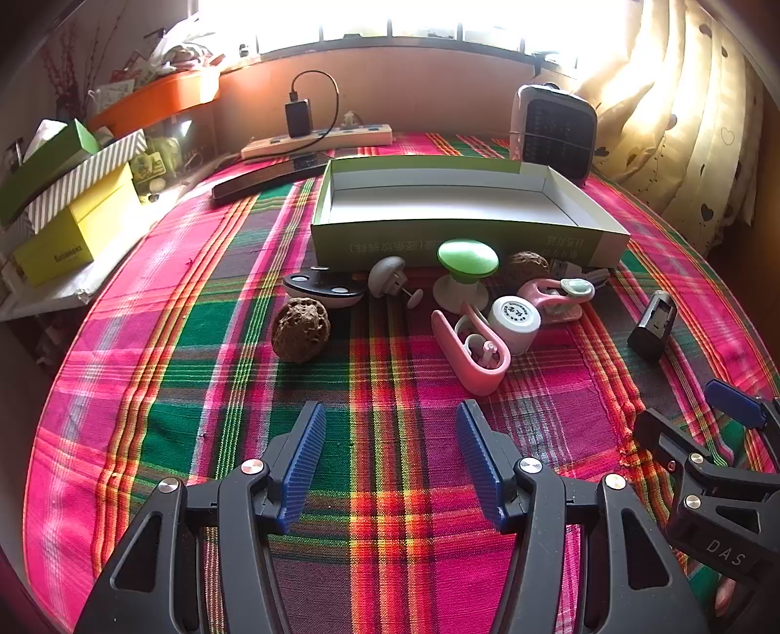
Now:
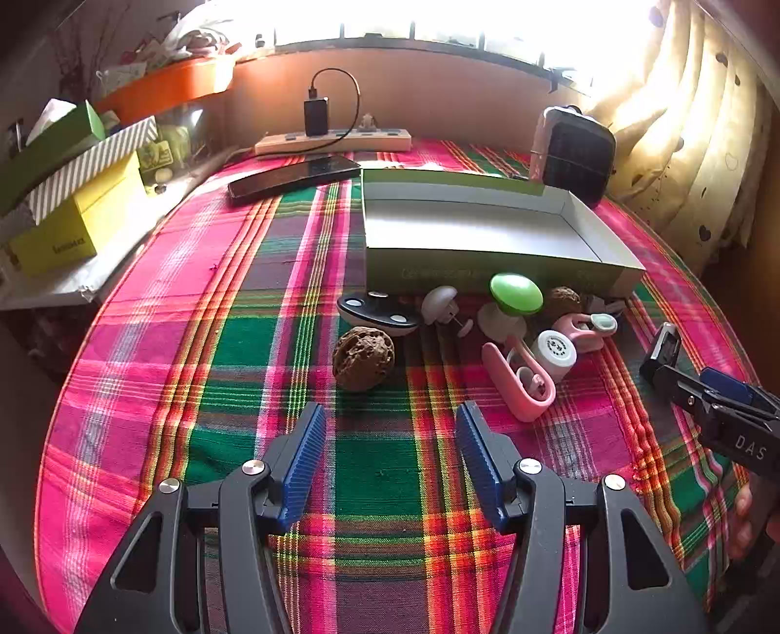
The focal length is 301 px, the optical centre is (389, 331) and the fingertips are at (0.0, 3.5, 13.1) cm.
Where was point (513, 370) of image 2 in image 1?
[459, 337]
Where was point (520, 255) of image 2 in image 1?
[476, 221]
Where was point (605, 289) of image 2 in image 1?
[584, 258]
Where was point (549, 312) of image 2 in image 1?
[512, 279]
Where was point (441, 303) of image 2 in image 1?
[384, 272]
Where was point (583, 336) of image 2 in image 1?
[551, 301]
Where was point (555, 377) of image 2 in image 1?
[514, 344]
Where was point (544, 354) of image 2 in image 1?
[500, 320]
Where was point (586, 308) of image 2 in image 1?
[559, 275]
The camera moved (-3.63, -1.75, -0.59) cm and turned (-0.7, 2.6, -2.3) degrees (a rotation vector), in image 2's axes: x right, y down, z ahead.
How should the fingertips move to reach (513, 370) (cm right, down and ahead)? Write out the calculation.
Same point in image 1: (459, 337)
Lens distortion: too large to triangulate
Depth by eye ≈ 14.8 cm
Right of the camera ≈ 6.5 cm
Down from the camera ≈ 2.1 cm
Offset = (right, down, depth) - fingertips = (6.5, 2.1, 14.8) - (0.0, 3.5, 13.1) = (6.5, -1.4, 1.7) cm
Between the fingers? no
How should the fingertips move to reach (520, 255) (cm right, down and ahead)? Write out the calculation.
Same point in image 1: (476, 221)
Lens distortion: too large to triangulate
Depth by eye ≈ 17.1 cm
Right of the camera ≈ 8.1 cm
Down from the camera ≈ -4.7 cm
Offset = (right, down, depth) - fingertips = (8.1, -4.7, 17.1) - (0.0, 3.5, 13.1) = (8.1, -8.2, 4.0) cm
Between the fingers? no
